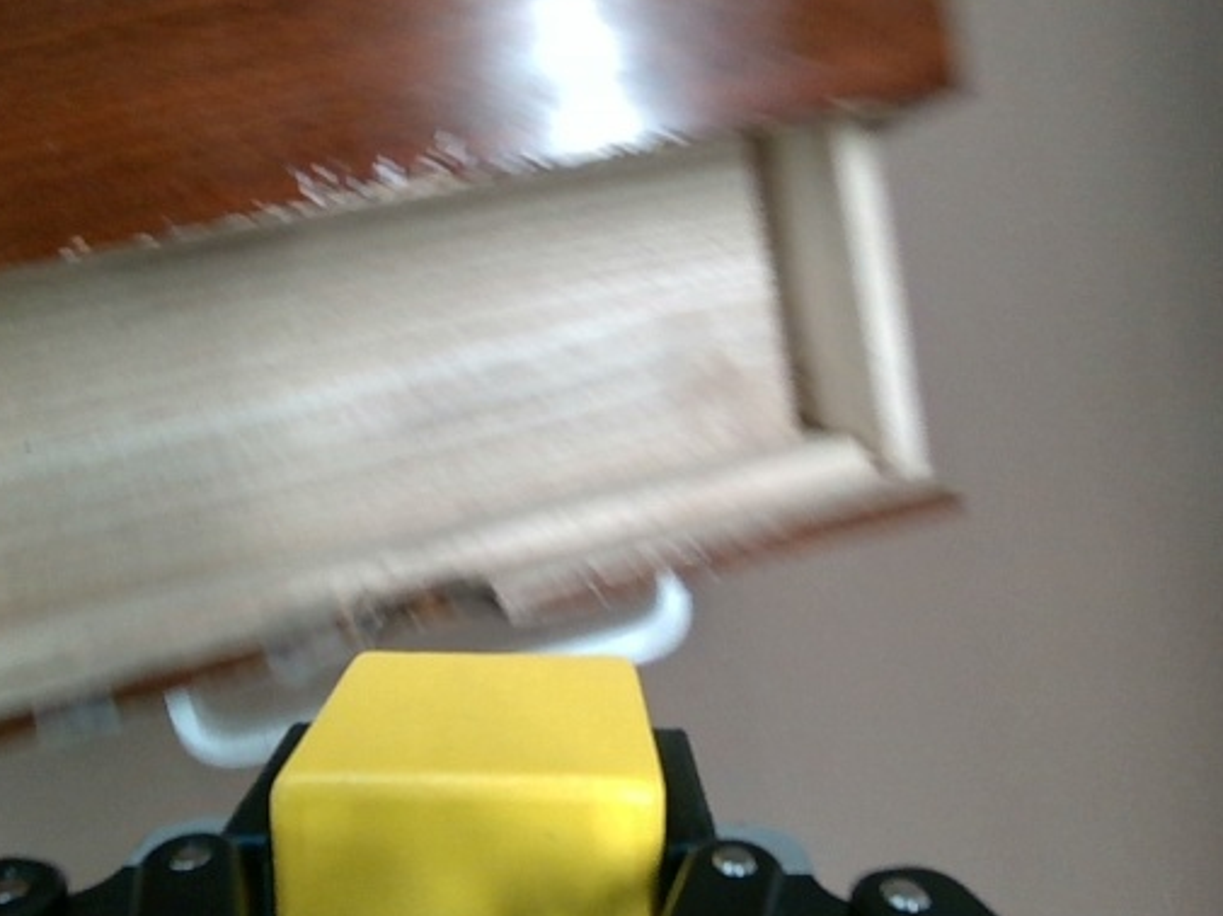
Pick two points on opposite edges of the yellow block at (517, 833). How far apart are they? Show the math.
Real size ~ 5.1 cm
Opposite edges: (272, 833), (662, 833)
Size in pixels = 662 - 272 = 390 px
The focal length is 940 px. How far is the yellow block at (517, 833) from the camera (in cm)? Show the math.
Distance = focal length * real size / size in pixels = 940 * 5.1 / 390 = 12.3 cm
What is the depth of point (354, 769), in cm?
12.5
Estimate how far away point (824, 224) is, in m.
0.31
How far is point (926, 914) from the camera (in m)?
0.10
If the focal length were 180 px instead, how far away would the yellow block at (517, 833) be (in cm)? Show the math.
Distance = focal length * real size / size in pixels = 180 * 5.1 / 390 = 2.4 cm
